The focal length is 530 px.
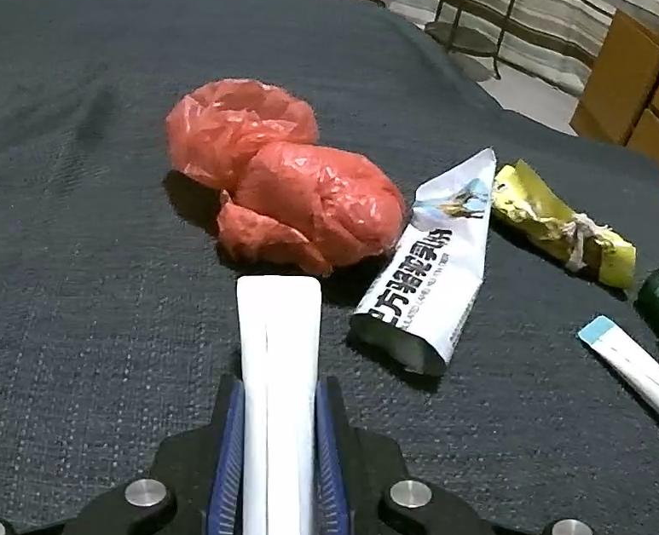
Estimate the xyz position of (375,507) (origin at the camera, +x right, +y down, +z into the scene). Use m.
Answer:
(0.008, 0.038, 0.078)

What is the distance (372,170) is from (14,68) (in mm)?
232

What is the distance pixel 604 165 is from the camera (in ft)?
0.98

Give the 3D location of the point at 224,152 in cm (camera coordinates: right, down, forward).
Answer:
(-3.6, -4.0, 17.7)

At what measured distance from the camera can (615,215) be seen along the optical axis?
260 millimetres

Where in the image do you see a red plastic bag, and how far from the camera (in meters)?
[282, 192], 0.169 meters

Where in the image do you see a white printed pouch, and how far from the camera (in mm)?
(431, 269), 179 mm

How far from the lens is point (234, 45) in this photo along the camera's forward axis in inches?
13.91

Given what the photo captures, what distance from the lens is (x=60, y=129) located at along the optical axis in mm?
223

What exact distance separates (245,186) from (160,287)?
0.149 ft

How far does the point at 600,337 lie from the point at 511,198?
7.5 centimetres

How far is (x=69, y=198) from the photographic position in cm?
19.4

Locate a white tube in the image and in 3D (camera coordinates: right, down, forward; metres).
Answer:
[280,388], at (-0.011, 0.028, 0.118)

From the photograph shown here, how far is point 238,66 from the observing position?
1.087 ft

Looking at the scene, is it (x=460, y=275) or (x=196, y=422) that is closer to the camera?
(x=196, y=422)

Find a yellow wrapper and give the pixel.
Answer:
(563, 222)

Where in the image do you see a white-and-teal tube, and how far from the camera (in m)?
(657, 388), 0.170 m

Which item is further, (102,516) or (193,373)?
(193,373)

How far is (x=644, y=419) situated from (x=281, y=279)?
14.8 cm

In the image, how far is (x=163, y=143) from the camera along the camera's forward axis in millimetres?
229

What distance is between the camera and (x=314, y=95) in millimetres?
281

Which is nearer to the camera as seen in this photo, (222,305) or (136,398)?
(136,398)
